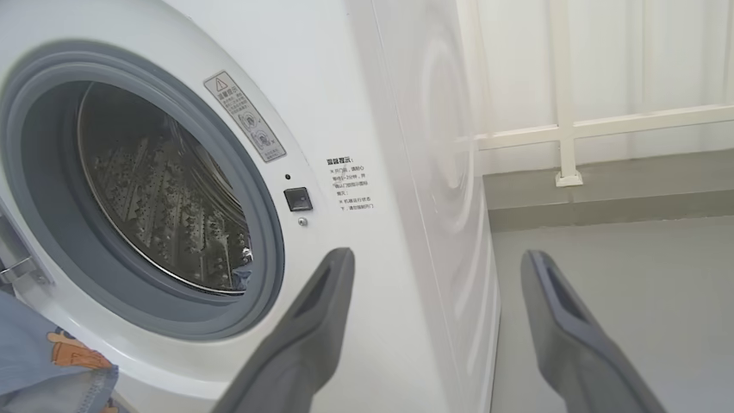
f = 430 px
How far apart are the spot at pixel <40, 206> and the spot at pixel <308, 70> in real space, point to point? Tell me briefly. About 40.6 centimetres apart.
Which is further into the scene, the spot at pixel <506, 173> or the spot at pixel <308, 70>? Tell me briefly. I think the spot at pixel <506, 173>.
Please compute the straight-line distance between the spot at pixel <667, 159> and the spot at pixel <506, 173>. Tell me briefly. Somewhere around 48.4 centimetres.
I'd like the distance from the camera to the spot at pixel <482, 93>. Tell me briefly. The depth is 122.8 centimetres.
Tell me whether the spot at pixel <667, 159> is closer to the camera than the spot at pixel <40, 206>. no
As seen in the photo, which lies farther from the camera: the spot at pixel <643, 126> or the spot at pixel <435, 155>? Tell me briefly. That's the spot at pixel <643, 126>.
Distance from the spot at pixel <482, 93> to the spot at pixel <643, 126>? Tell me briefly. The distance is about 45.6 centimetres.
